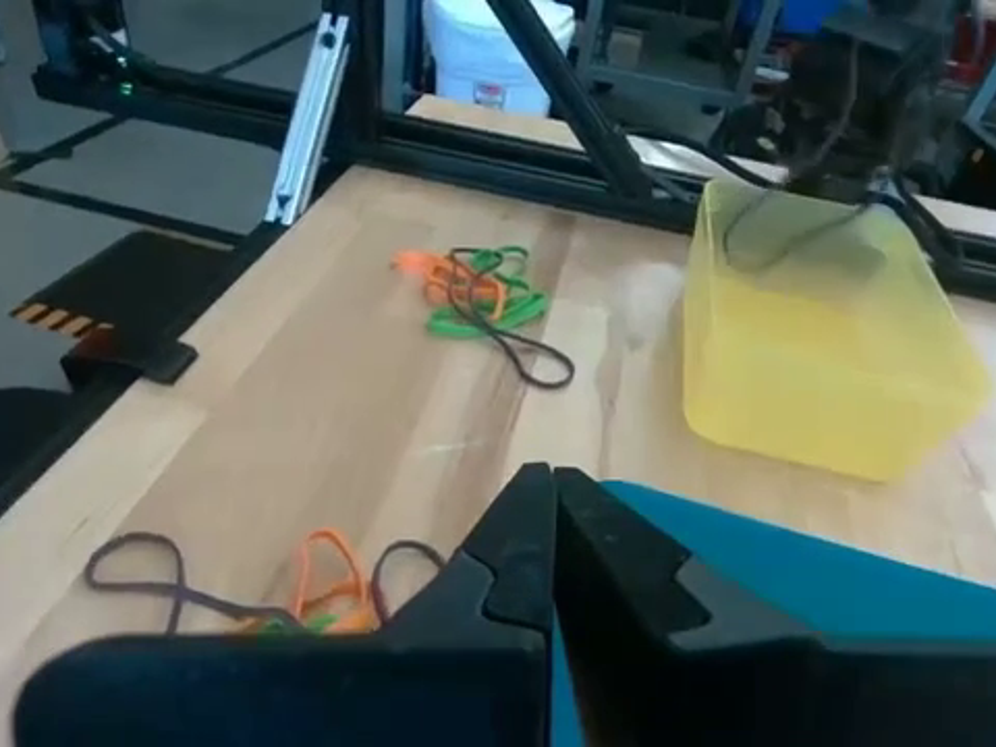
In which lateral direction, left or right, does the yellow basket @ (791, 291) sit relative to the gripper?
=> Right
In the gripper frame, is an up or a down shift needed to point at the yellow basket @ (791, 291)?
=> Down
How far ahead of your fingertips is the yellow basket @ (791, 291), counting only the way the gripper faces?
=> ~35.2 centimetres
